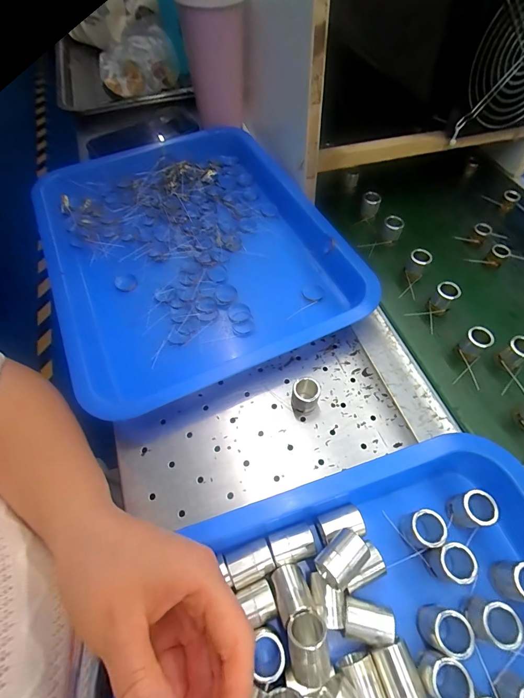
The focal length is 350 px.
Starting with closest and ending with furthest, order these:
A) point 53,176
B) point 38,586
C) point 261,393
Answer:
1. point 38,586
2. point 261,393
3. point 53,176

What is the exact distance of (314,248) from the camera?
379 mm

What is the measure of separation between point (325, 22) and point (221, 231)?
0.213m

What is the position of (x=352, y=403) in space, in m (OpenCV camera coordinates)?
(0.083, 0.050, 0.316)

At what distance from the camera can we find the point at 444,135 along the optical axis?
1.387 feet

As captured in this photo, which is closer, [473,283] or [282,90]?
[473,283]

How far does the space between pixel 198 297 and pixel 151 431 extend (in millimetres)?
146

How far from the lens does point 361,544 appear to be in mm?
226

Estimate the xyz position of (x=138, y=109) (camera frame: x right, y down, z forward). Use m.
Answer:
(-0.218, -0.421, 0.611)

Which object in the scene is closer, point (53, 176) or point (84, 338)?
point (84, 338)

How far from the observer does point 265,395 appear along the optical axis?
0.320m

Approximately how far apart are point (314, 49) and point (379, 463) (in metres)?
0.372

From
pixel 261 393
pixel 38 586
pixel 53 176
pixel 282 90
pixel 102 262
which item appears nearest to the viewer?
pixel 38 586

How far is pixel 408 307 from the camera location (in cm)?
37.5

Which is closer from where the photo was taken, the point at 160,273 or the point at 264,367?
the point at 264,367

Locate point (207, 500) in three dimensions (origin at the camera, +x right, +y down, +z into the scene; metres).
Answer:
(-0.043, 0.121, 0.276)

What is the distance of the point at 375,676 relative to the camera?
0.207 m

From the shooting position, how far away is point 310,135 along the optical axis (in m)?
0.363

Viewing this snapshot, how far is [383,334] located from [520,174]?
36.2cm

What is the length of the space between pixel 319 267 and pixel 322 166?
0.396 ft

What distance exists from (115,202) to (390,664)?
52.8cm

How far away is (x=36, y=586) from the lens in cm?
19.1

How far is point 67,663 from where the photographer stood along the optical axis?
0.188 meters
